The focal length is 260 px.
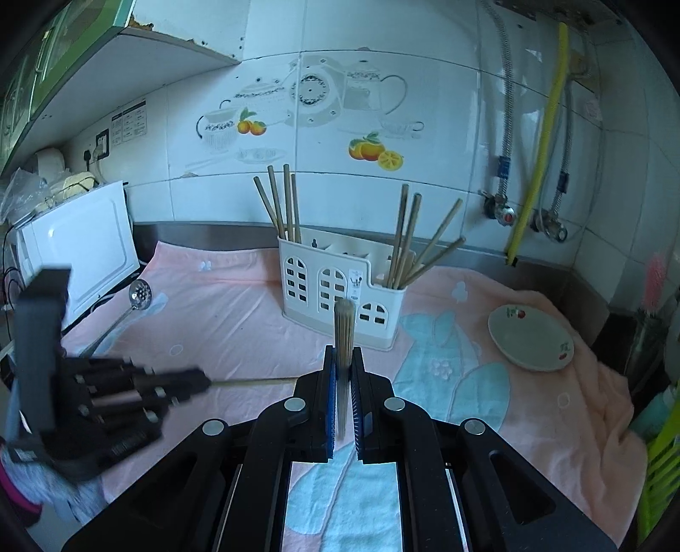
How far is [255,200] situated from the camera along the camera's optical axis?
49.9 centimetres

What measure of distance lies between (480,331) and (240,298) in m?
0.452

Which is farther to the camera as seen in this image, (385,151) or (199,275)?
(199,275)

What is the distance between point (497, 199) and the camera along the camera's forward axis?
389 mm

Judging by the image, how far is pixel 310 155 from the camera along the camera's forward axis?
1.432ft

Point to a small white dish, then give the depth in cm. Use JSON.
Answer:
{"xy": [531, 337], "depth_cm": 38.4}

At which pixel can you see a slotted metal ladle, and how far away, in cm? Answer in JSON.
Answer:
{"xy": [133, 304], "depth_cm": 41.3}

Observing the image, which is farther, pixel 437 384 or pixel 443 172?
pixel 443 172

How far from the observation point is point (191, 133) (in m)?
0.429

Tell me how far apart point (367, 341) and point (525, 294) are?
1.168 feet

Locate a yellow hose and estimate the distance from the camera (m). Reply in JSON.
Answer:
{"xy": [539, 170], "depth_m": 0.333}

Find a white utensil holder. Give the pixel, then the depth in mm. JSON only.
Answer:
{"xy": [328, 262], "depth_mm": 344}

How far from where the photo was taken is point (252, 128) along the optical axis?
41.8 cm

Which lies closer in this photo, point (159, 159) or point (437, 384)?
point (437, 384)

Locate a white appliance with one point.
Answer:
(80, 243)

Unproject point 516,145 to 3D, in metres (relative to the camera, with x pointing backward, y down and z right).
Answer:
(-0.352, -0.271, 0.334)

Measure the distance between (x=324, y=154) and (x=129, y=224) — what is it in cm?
51.4

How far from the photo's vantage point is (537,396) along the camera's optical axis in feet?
0.928

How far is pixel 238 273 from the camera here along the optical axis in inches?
20.16

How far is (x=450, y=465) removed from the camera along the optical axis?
61mm

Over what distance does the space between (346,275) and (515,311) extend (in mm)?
363

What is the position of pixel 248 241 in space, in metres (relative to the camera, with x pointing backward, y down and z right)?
(-0.519, -0.100, -0.189)

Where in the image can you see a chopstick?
[343, 330]
